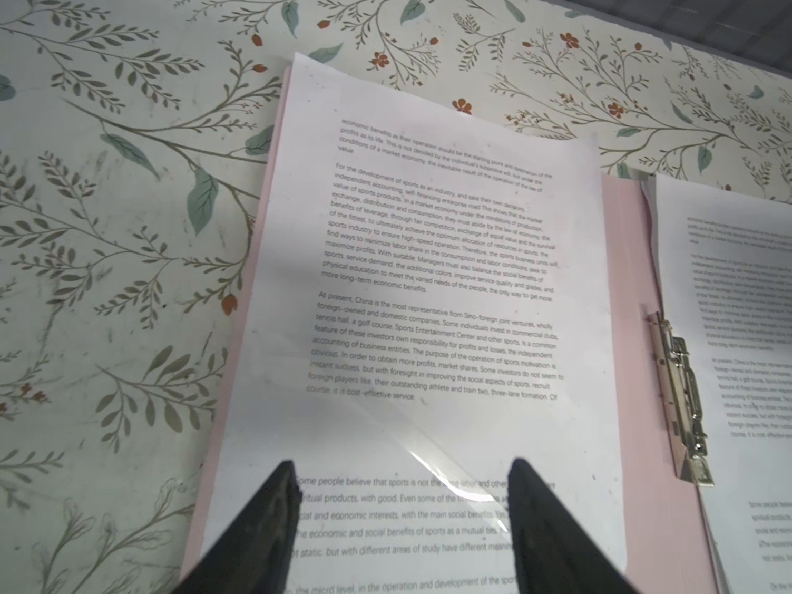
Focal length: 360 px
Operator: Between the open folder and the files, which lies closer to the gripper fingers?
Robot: the files
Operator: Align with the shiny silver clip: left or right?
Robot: right
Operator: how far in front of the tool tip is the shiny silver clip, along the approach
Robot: 10.9 centimeters
